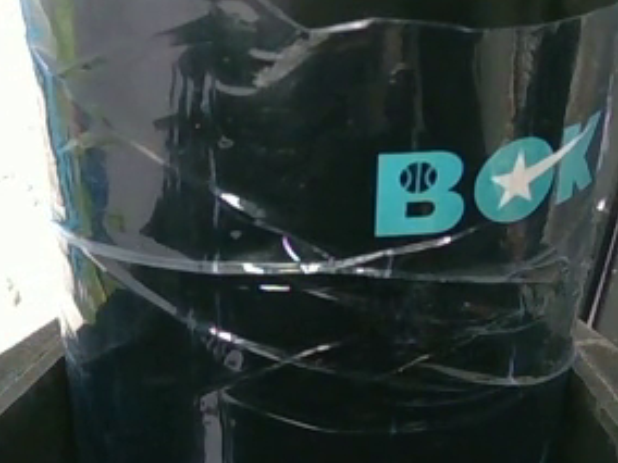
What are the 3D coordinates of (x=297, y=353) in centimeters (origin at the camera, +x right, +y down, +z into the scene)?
(-0.1, 1.1, 7.9)

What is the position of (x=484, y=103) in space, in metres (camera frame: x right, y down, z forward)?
(0.015, -0.011, 0.070)

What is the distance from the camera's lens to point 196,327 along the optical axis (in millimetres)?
81

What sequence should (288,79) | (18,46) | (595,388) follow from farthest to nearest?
(18,46) → (595,388) → (288,79)

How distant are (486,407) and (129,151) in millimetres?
43

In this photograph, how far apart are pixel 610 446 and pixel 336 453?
29 mm

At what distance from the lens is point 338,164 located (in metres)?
0.070

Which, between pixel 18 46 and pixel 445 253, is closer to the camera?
pixel 445 253

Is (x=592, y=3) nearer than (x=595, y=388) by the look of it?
Yes

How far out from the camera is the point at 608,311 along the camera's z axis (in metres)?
0.328

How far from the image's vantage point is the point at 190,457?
3.47 inches

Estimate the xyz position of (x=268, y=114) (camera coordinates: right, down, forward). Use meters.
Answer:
(-0.003, -0.010, 0.069)

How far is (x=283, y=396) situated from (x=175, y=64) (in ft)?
0.106

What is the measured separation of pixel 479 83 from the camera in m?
0.069

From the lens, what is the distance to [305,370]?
0.261 ft

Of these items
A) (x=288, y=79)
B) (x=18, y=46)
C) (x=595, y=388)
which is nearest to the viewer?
(x=288, y=79)

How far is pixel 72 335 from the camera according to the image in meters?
0.098

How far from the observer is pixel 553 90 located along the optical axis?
0.241 feet

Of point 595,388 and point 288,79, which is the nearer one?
point 288,79

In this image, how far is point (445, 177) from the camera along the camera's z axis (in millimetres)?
72

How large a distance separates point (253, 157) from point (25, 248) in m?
0.299
